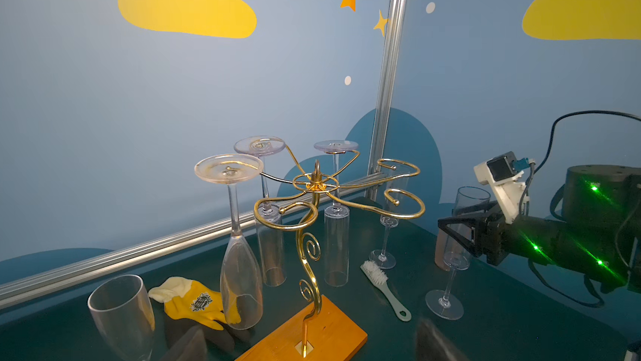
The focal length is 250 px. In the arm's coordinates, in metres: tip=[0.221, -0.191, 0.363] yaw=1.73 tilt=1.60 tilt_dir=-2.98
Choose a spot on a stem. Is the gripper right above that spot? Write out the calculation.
Stem: at (232, 207)
Spot straight below the gripper: below the picture
Gap right in the picture ≈ -0.078 m
Gap up in the picture ≈ 0.187 m
Picture right, in the arm's axes = (cos(yaw), sin(yaw)) = (cos(1.73), sin(1.73)) = (-0.159, 0.987)
Picture up, in the arm's axes = (-sin(yaw), cos(yaw)) = (-0.987, -0.159)
Move = gap right × picture right + gap up × picture up = -0.078 × (-0.159, 0.987) + 0.187 × (-0.987, -0.159) = (-0.172, -0.107) m
Goal = tip + move = (0.221, -0.191) + (-0.172, -0.107) = (0.049, -0.298) m
Distance to move = √((-0.172)² + (-0.107)²) = 0.203 m
Lined up (within 0.02 m)? 0.203 ≥ 0.02, so no
